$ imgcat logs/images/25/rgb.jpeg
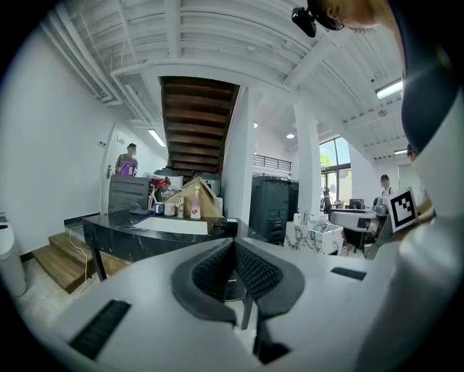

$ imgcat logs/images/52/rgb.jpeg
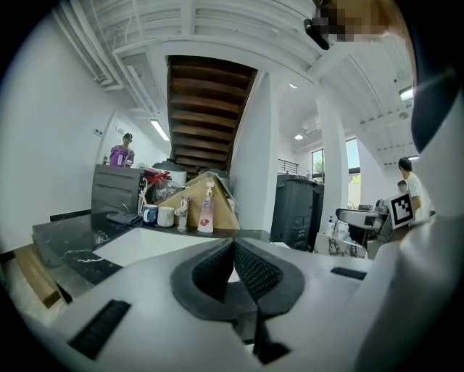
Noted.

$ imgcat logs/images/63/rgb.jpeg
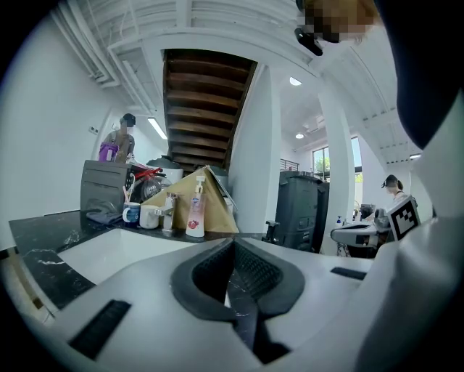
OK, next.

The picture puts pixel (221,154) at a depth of 2.3m.
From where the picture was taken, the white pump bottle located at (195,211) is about 0.4m away.
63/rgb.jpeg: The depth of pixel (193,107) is 1.5m.
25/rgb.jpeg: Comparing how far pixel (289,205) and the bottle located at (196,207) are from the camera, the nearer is the bottle located at (196,207).
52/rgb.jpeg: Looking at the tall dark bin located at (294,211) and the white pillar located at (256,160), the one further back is the white pillar.
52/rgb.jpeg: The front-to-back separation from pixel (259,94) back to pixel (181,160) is 1.0m.
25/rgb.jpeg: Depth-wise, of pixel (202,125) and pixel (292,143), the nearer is pixel (202,125).
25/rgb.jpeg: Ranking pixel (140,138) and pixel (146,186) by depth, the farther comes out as pixel (140,138).
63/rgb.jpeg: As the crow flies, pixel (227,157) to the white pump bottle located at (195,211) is 2.0m.
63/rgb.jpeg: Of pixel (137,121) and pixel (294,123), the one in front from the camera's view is pixel (137,121).
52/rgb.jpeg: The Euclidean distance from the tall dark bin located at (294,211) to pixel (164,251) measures 1.1m.
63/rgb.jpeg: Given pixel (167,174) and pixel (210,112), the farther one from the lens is pixel (210,112).
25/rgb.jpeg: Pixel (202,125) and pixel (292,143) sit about 4.9m from each other.
